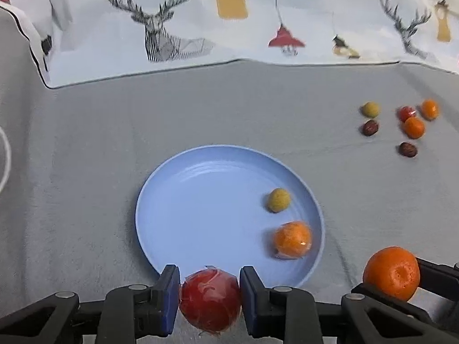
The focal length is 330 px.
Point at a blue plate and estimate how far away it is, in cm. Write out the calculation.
Pixel: (185, 207)
Edge pixels: (136, 207), (324, 222)
Span in pixels = sqrt((324 - 136)^2 + (222 - 207)^2) = 189 px
True span ≈ 20.3 cm
Depth = focal length * true span / span in pixels = 330 * 20.3 / 189 = 35.4 cm
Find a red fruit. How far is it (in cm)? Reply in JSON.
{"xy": [210, 304], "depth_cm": 13.0}
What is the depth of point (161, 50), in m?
0.542
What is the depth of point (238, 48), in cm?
57.4
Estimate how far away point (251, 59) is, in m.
0.562
